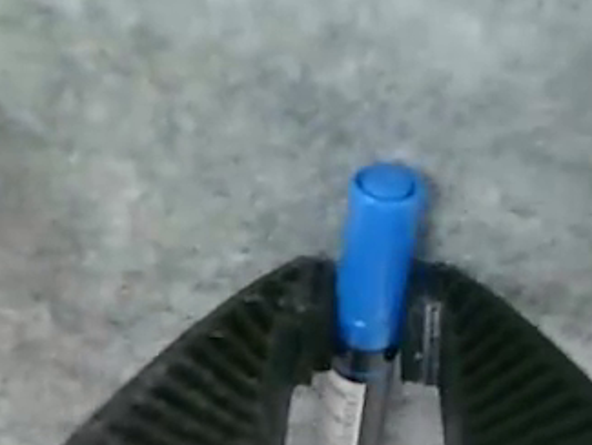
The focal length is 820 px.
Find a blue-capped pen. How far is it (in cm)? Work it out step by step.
Position in the image: (379, 245)
Endpoints: (318, 385), (389, 396)
Size in the image = sqrt((389 - 318)^2 + (396 - 385)^2) = 72 px
Real size ≈ 1.1 cm
Depth = focal length * real size / size in the image = 820 * 1.1 / 72 = 12.5 cm
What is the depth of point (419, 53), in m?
0.106
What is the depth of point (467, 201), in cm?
11.9
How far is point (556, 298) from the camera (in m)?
0.128
